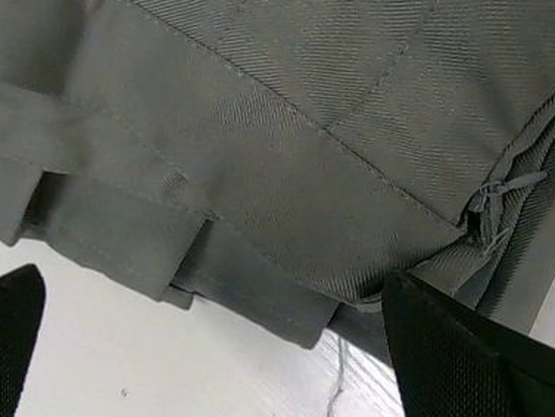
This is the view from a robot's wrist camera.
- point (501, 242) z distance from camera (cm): 16.0
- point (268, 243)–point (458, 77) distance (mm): 69
